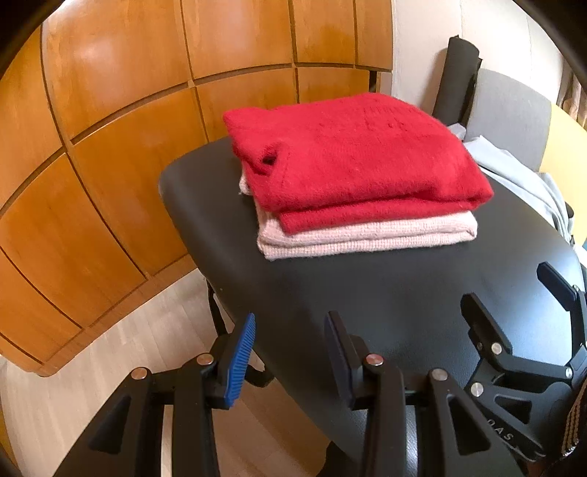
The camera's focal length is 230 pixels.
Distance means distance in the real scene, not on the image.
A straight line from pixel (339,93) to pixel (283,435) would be 1.253 meters long.
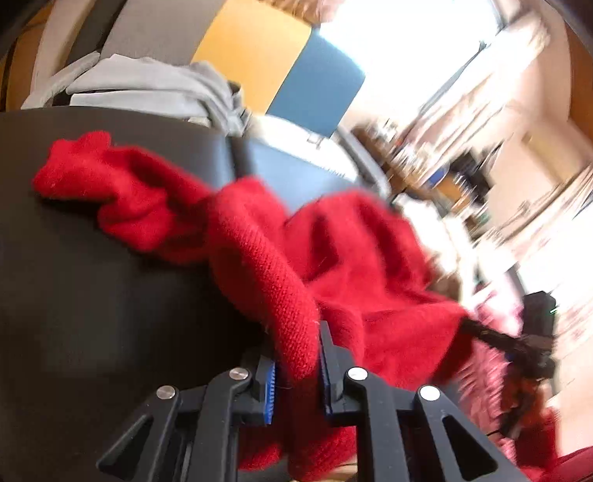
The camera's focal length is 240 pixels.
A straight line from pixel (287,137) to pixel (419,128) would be 1.312 meters long.
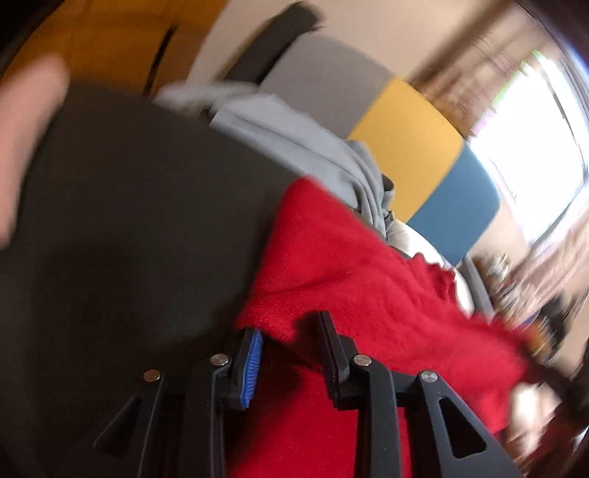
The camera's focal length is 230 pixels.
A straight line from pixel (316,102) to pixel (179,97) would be 0.487 meters long.
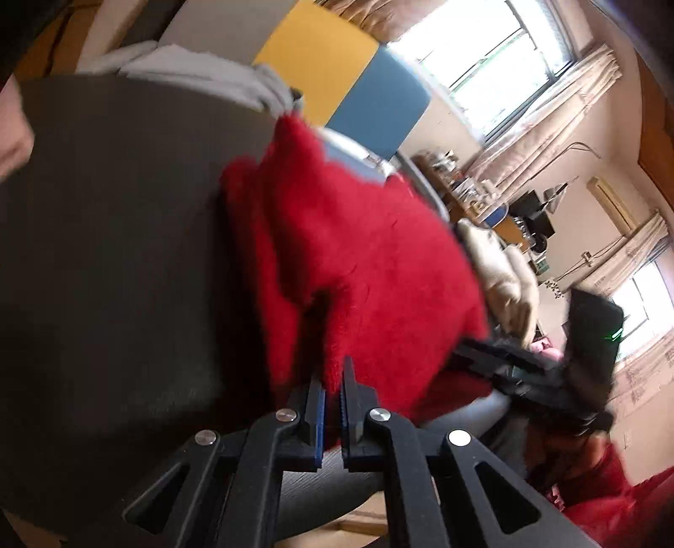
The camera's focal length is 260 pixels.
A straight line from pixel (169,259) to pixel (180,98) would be 0.322 meters long.
